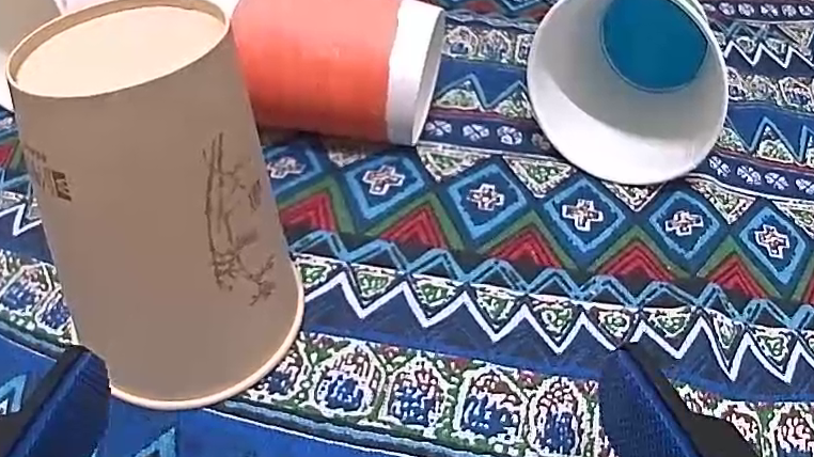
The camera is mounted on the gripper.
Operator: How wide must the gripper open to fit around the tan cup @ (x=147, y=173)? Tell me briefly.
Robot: Width-wise, the tan cup @ (x=147, y=173) comes in at 2.1 in.
